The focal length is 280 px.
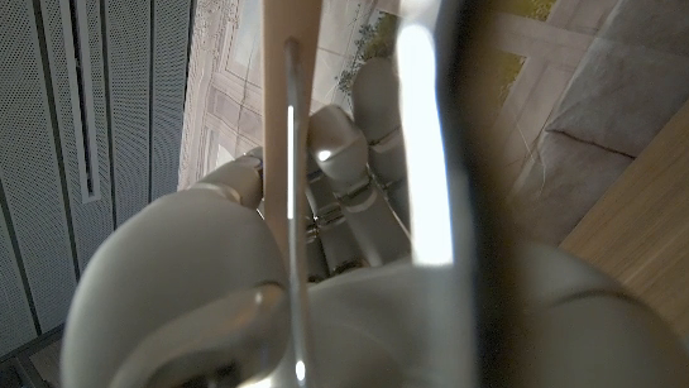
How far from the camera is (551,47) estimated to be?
1.391 feet

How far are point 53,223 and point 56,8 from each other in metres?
0.84

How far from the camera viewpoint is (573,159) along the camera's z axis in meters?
0.44

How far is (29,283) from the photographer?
3.827ft

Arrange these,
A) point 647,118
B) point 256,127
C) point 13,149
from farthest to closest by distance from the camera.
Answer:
point 13,149, point 256,127, point 647,118

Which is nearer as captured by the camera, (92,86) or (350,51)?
(350,51)

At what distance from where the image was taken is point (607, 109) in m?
0.42

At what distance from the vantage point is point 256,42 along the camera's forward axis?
56.3 centimetres

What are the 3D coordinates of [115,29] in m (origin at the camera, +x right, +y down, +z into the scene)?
(-0.952, -0.628, 1.084)

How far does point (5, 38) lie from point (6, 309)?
1.09 metres

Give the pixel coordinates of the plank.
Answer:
[290,41]

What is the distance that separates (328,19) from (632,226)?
0.48 metres

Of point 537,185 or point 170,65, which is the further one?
point 170,65

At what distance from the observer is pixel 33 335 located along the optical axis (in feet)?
4.20

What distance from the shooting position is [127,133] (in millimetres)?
1293

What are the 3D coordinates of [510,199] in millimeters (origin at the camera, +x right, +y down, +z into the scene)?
(260, 8, 481)

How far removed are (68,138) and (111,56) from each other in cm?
37.1

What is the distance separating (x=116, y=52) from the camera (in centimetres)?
111.9
